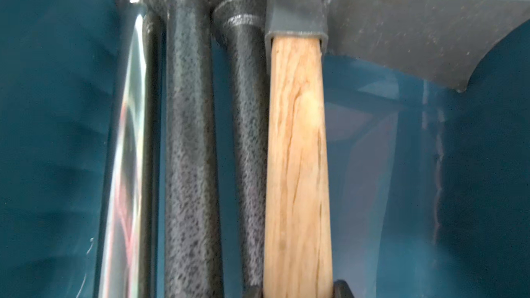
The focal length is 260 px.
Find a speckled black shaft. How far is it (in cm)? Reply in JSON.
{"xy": [192, 277], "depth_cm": 9.7}
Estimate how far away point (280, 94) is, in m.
0.109
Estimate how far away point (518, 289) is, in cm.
12.1
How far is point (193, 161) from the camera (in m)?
0.109
